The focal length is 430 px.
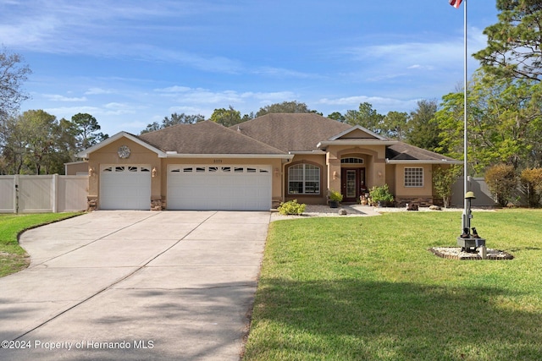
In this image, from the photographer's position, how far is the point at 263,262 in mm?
8828

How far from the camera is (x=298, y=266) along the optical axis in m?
8.08

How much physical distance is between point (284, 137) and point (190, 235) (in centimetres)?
1435

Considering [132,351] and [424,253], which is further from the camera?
[424,253]

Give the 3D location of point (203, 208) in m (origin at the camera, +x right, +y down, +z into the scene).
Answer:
(-3.19, 1.33, 20.28)

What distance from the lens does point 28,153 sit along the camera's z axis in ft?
150

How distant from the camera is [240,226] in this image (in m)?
14.7

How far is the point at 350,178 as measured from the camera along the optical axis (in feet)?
81.4

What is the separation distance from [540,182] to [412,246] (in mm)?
16560

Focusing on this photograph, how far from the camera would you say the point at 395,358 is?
159 inches

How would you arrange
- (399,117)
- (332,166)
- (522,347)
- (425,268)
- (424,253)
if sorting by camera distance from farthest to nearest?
(399,117) → (332,166) → (424,253) → (425,268) → (522,347)

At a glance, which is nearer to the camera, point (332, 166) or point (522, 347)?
point (522, 347)

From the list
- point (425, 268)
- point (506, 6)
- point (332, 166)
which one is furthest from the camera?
point (332, 166)

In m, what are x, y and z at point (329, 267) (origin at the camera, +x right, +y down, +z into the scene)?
(1.10, 1.63, 7.96)

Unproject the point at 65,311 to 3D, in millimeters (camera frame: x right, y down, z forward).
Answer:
(-2768, 1769, 5762)

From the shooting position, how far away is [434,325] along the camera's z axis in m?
4.89

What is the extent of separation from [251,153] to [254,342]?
1586 cm

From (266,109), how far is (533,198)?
133 feet

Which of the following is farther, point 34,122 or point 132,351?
point 34,122

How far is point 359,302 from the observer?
577 centimetres

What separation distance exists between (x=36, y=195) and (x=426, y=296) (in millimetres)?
19286

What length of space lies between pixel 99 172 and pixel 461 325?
1847cm

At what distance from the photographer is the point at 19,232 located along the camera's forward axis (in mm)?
13117
